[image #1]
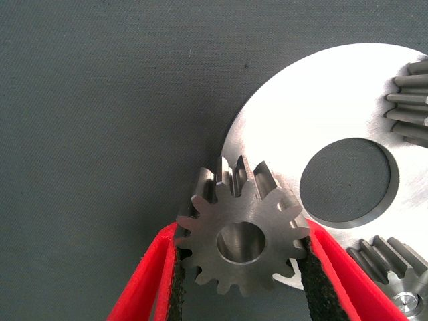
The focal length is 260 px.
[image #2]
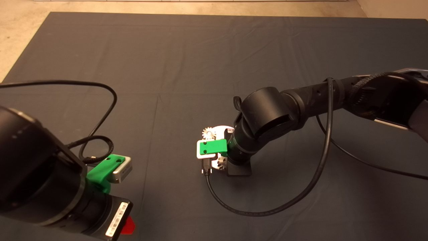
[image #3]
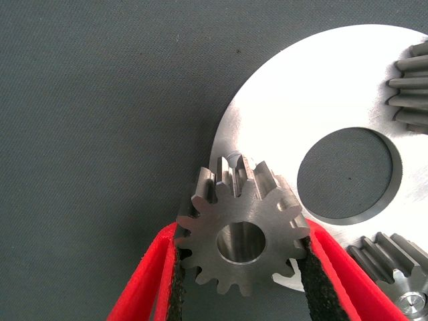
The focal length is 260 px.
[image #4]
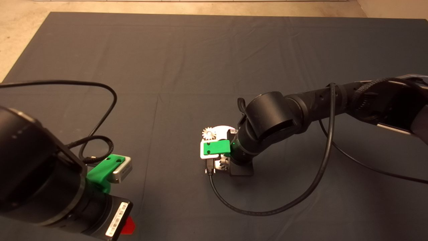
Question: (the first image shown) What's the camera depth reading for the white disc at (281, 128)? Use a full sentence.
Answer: In camera coordinates, the white disc at (281, 128) has a depth of 127 millimetres.

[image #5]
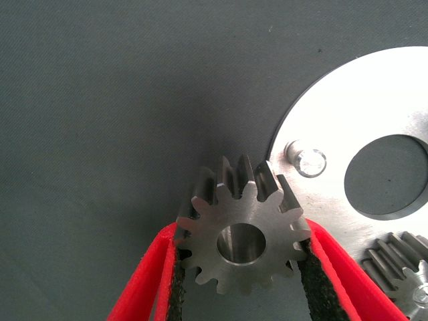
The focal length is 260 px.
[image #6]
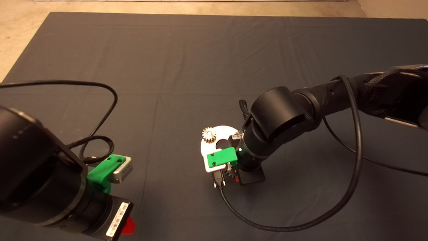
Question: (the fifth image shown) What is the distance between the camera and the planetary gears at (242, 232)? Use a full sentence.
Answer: The camera sees the planetary gears at (242, 232) at a depth of 89 millimetres.

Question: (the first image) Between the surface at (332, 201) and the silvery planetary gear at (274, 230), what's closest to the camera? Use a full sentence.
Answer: Of the surface at (332, 201) and the silvery planetary gear at (274, 230), the lower depth value goes to the silvery planetary gear at (274, 230).

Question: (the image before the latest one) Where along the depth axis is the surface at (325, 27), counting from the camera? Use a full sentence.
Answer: As far as I can tell, the surface at (325, 27) is 131 millimetres from the camera.

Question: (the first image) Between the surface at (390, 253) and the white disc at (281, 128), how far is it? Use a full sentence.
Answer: In the real scene, the white disc at (281, 128) and the surface at (390, 253) are separated by 84 millimetres, point to point.

